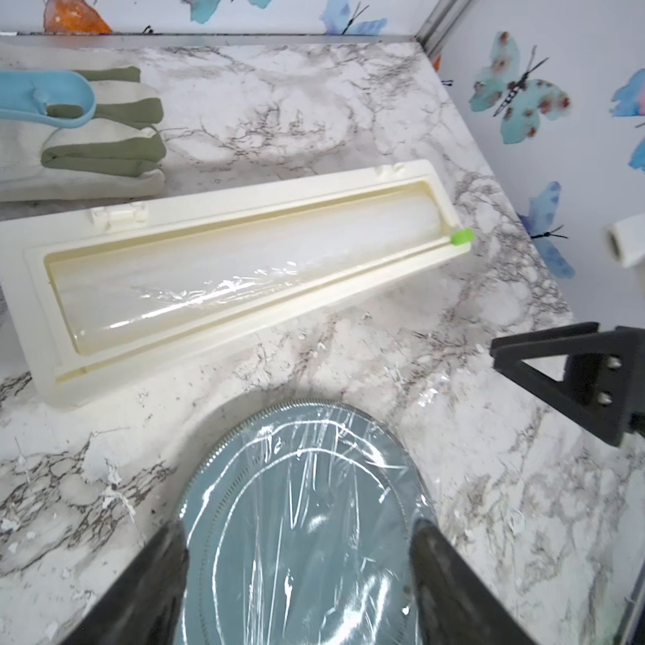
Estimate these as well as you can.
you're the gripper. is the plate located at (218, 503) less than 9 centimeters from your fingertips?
no
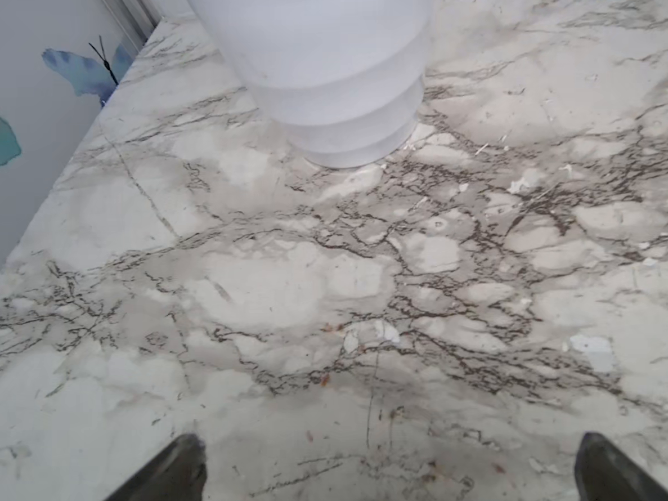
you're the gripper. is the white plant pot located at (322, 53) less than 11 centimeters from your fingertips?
no
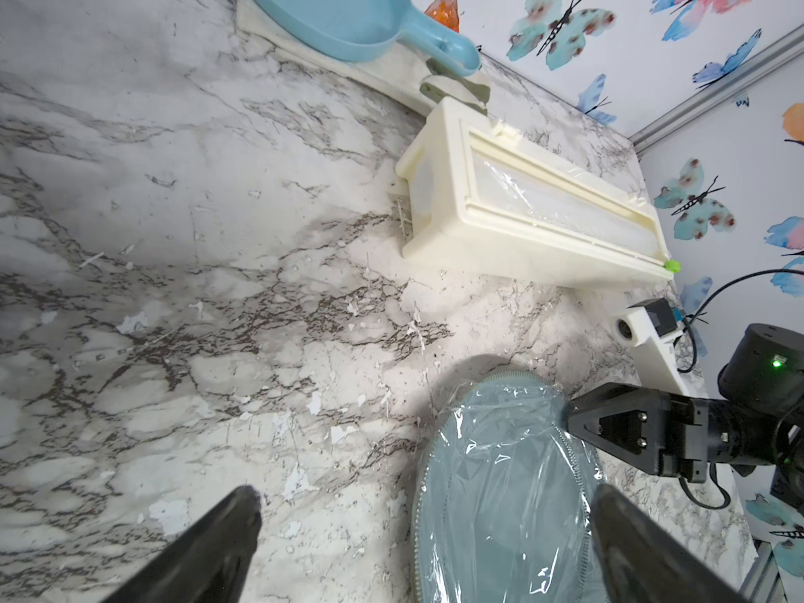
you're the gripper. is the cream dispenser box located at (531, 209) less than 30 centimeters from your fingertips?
yes
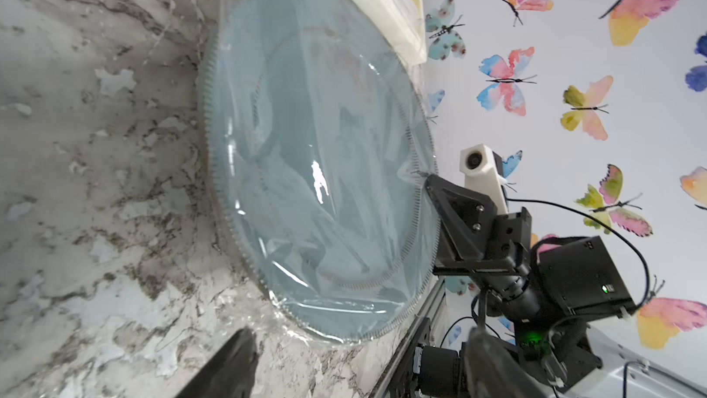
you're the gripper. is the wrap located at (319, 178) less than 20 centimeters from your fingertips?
yes
